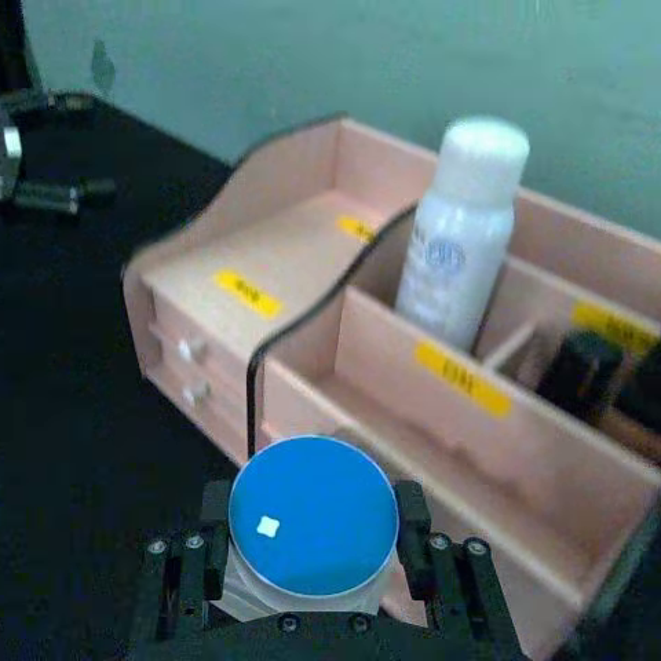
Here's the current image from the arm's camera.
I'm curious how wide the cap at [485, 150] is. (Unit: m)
0.033 metres
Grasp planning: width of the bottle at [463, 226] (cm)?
4.3 centimetres
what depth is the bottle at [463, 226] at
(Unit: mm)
233 millimetres
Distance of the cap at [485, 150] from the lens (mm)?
216 millimetres
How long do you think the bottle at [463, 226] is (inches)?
3.9 inches
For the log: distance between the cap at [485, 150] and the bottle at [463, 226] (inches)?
1.3 inches
